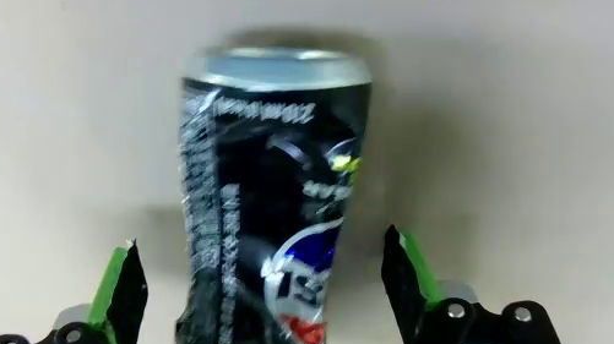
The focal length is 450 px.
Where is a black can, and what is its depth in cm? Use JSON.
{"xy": [273, 116], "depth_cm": 10.2}
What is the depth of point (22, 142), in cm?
17.6
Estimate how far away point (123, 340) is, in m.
0.112
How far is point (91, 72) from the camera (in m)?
0.160
